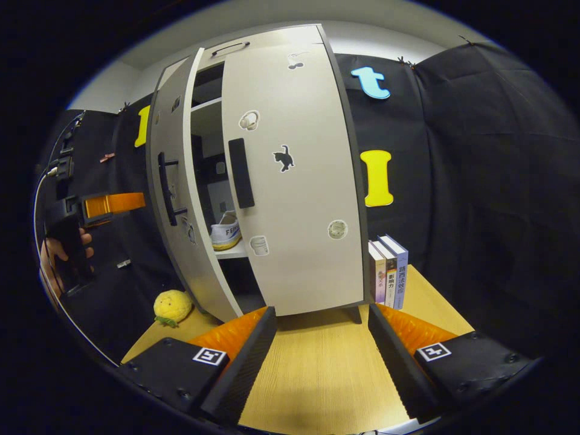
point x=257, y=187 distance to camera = 0.376 m.
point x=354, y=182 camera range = 0.382 m.
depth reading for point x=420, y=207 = 0.845 m.
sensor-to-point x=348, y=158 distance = 0.369 m.
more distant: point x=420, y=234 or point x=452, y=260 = Point x=420, y=234.
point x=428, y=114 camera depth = 0.709 m.
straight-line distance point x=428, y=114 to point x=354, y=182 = 0.896 m.
